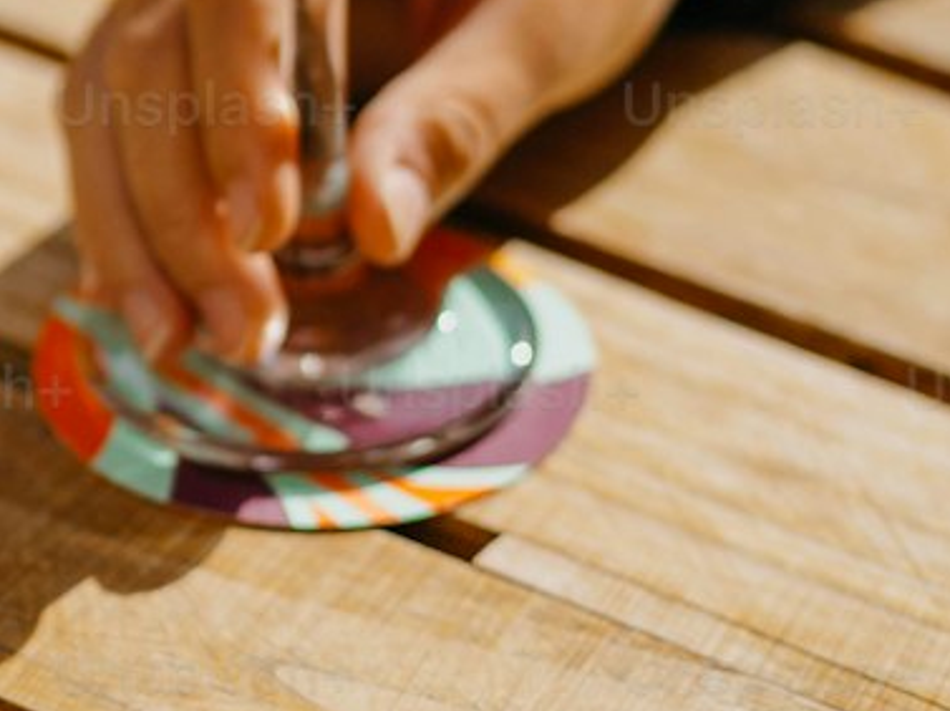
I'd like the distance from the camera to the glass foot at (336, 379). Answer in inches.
36in
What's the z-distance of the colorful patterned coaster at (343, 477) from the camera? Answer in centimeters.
90cm
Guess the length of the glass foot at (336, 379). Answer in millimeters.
70mm
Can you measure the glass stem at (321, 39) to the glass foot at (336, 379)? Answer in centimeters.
6cm
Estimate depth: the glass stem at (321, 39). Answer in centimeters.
91cm
